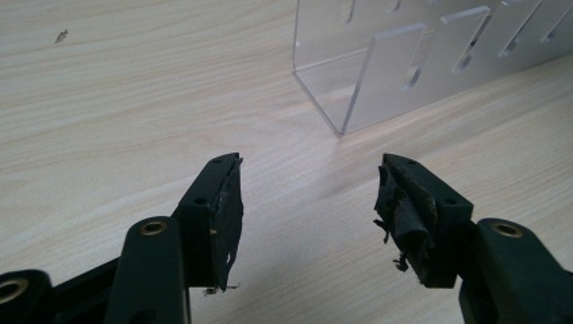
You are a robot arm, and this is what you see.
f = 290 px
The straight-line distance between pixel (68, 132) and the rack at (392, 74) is 19.0 cm.
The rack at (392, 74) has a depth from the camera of 14.9 cm.
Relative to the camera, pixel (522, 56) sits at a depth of 20.3 cm.
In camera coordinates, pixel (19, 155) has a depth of 16.6 cm.
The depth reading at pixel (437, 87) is 18.4 cm.
